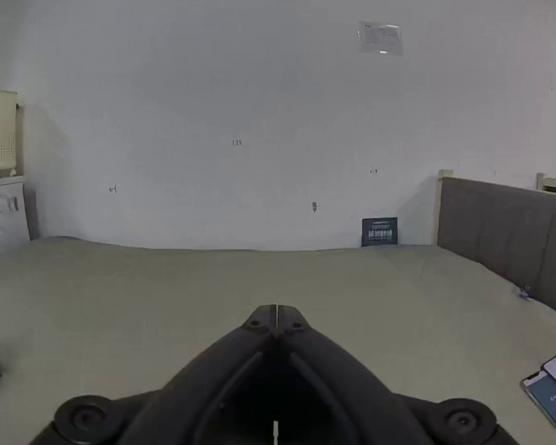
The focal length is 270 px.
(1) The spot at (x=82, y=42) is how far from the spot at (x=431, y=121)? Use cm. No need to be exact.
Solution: 188
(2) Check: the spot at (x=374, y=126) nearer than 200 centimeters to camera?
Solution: Yep
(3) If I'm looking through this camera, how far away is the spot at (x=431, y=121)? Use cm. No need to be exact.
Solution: 109
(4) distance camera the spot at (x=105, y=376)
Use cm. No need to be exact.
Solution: 40
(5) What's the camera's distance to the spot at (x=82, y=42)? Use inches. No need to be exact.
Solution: 40
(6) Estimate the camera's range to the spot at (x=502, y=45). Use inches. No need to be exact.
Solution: 38
